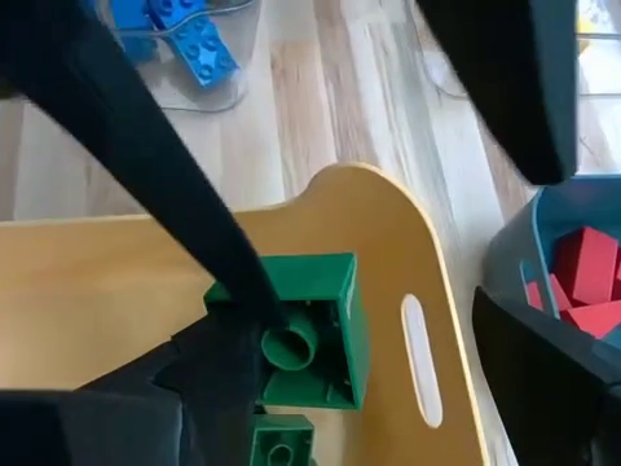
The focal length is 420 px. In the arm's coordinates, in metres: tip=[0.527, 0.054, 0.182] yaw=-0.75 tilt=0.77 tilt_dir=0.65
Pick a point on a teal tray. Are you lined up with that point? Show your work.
Teal tray: at (515, 259)
Going straight down, the gripper lands at: (367, 308)
Gap right in the image ≈ 0.135 m
Gap up in the image ≈ 0.067 m
Image right, in the arm's axes = (cos(yaw), sin(yaw)) = (cos(-0.75), sin(-0.75)) = (0.732, -0.682)
Image up, in the arm's axes = (-sin(yaw), cos(yaw)) = (0.682, 0.732)
Move = gap right × image right + gap up × image up = 0.135 × (0.732, -0.682) + 0.067 × (0.682, 0.732) = (0.145, -0.043) m
Target = tip + move = (0.527, 0.054) + (0.145, -0.043) = (0.672, 0.011) m
Length of the move = √(0.145² + (-0.043)²) = 0.151 m
Lined up (within 0.02 m)? 0.151 ≥ 0.02, so no
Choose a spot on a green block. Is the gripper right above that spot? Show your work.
Green block: at (300, 328)
Going straight down, the gripper lands at: (367, 308)
Gap right in the image ≈ -0.017 m
Gap up in the image ≈ -0.008 m
Image right, in the arm's axes = (cos(yaw), sin(yaw)) = (cos(-0.75), sin(-0.75)) = (0.732, -0.682)
Image up, in the arm's axes = (-sin(yaw), cos(yaw)) = (0.682, 0.732)
Move = gap right × image right + gap up × image up = -0.017 × (0.732, -0.682) + (-0.008) × (0.682, 0.732) = (-0.018, 0.006) m
Target = tip + move = (0.527, 0.054) + (-0.018, 0.006) = (0.509, 0.060) m
Length of the move = √((-0.018)² + 0.006²) = 0.019 m
Lined up (within 0.02 m)? 0.019 < 0.02, so yes
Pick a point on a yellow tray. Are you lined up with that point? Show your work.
Yellow tray: at (61, 298)
Going straight down, the gripper lands at: (367, 308)
Gap right in the image ≈ -0.147 m
Gap up in the image ≈ 0.038 m
Image right, in the arm's axes = (cos(yaw), sin(yaw)) = (cos(-0.75), sin(-0.75)) = (0.732, -0.682)
Image up, in the arm's axes = (-sin(yaw), cos(yaw)) = (0.682, 0.732)
Move = gap right × image right + gap up × image up = -0.147 × (0.732, -0.682) + 0.038 × (0.682, 0.732) = (-0.082, 0.128) m
Target = tip + move = (0.527, 0.054) + (-0.082, 0.128) = (0.445, 0.182) m
Length of the move = √((-0.082)² + 0.128²) = 0.152 m
Lined up (within 0.02 m)? 0.152 ≥ 0.02, so no
